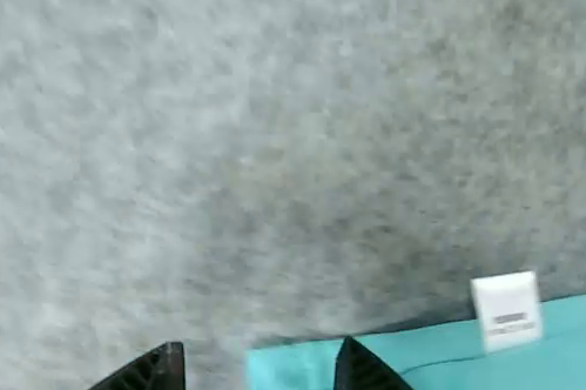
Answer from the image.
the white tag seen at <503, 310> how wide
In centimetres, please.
~1.6 centimetres

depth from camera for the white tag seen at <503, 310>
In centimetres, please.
~13.8 centimetres

